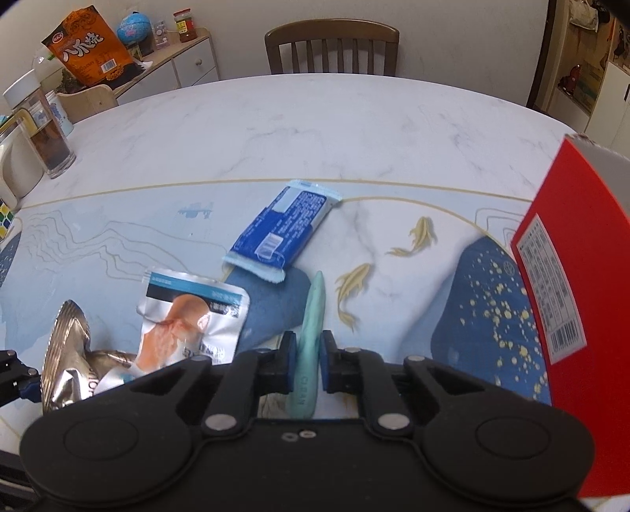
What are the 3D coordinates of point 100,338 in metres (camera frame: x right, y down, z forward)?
(-0.161, 0.054, 0.181)

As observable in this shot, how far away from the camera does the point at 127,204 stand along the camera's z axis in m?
0.27

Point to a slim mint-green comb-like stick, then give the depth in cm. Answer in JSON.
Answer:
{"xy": [312, 315], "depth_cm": 16.4}

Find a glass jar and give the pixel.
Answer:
[41,130]

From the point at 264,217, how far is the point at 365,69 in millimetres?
973

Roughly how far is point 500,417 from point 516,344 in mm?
147

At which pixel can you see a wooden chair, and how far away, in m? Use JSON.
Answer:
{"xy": [332, 29], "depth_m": 0.729}

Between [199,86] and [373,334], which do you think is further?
[199,86]

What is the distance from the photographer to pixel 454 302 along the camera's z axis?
0.18 metres

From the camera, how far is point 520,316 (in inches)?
6.60

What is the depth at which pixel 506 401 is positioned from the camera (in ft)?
0.18

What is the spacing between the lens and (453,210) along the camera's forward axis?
0.740 ft

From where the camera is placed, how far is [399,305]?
18.2 centimetres

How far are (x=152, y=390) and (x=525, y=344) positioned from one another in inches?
8.35

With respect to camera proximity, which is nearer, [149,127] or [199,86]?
[149,127]

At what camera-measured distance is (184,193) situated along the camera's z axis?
26.4 centimetres

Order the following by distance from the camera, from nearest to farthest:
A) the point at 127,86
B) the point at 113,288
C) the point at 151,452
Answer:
the point at 151,452 < the point at 113,288 < the point at 127,86

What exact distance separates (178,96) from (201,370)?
53.7 centimetres

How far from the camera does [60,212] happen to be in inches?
11.13

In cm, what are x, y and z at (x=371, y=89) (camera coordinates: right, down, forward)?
(9.4, -26.9, 37.3)
